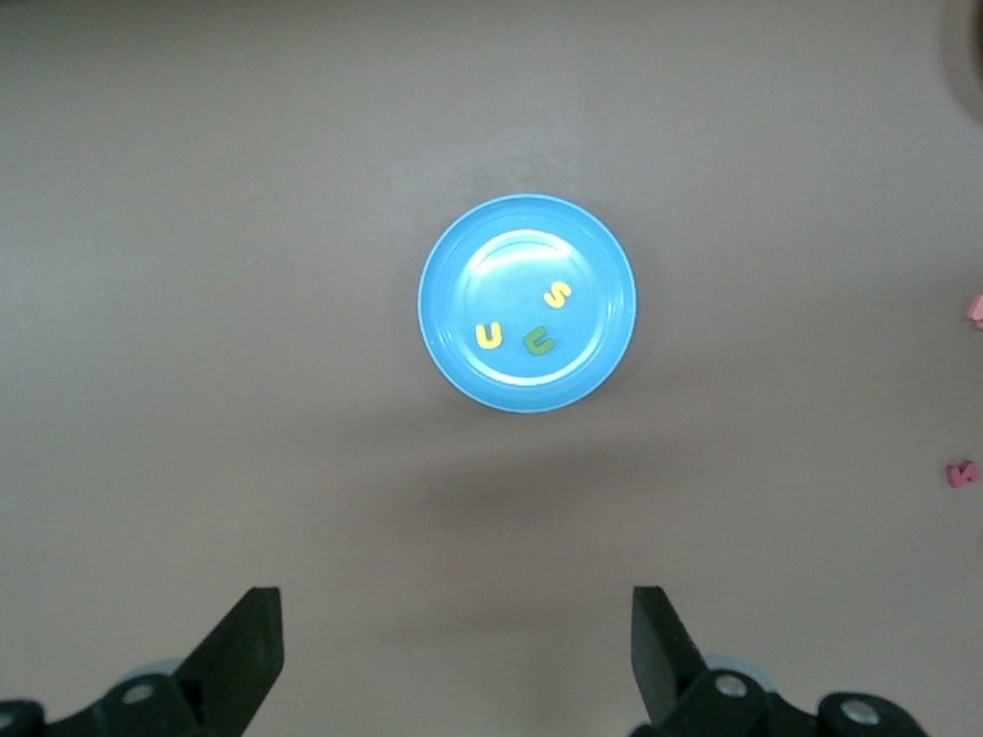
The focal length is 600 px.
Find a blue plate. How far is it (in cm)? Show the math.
Location: (469, 271)
Opposite edges: (468, 211), (585, 395)
Size in pixels = √((585 - 468)² + (395 - 211)²) = 218 px
Real size ≈ 19.8 cm
Depth = focal length × real size / size in pixels = 600 × 19.8 / 218 = 54.5 cm
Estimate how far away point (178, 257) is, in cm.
56.2
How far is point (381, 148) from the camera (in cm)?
54.4
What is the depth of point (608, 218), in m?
0.550
